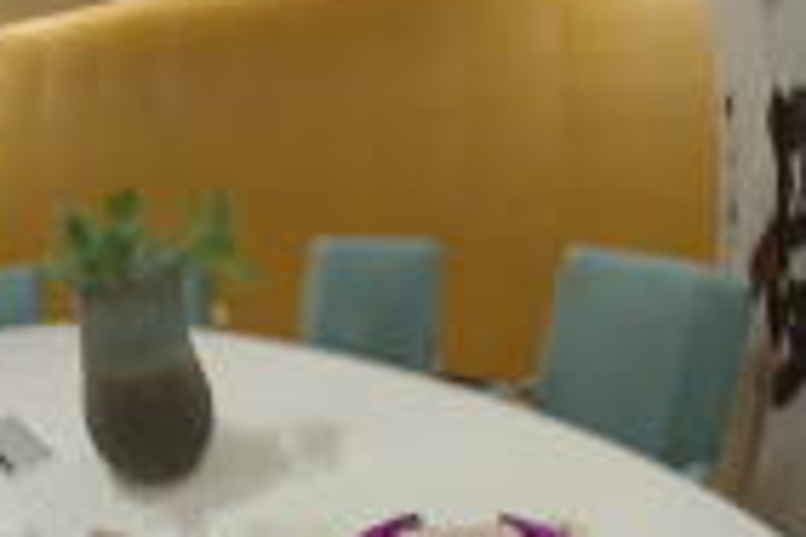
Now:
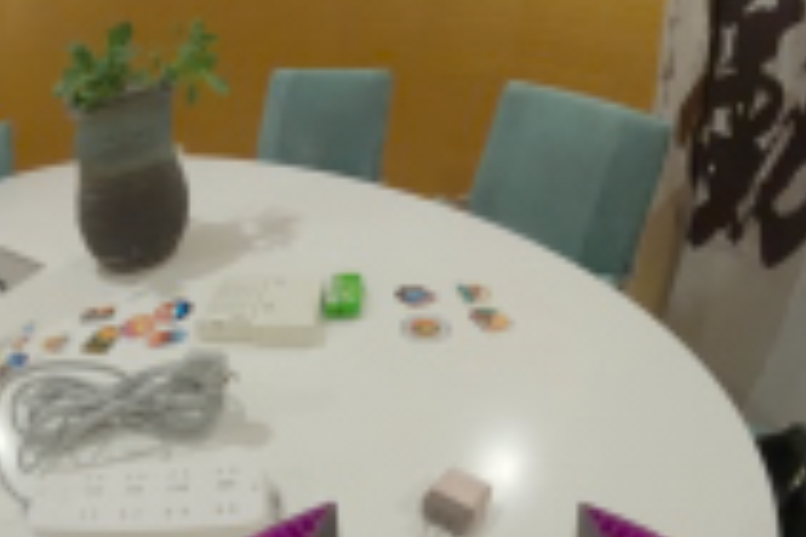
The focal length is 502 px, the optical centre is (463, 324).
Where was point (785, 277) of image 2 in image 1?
out of view
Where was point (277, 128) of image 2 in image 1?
[319, 307]
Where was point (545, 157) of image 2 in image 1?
[616, 333]
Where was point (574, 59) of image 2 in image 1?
[622, 211]
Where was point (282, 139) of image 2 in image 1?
[325, 320]
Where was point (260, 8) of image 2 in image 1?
[297, 170]
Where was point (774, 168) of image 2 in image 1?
out of view
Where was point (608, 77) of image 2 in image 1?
[659, 225]
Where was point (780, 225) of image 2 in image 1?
out of view
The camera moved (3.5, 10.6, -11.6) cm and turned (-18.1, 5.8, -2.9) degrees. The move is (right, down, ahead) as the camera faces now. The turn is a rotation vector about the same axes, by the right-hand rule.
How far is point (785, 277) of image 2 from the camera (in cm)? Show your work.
Match in image 1: out of view, so can't triangulate
Estimated depth ~ 124.3 cm
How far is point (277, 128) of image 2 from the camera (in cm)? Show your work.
Match in image 1: (319, 307)
Lens distortion: too large to triangulate
Estimated depth ~ 151.2 cm
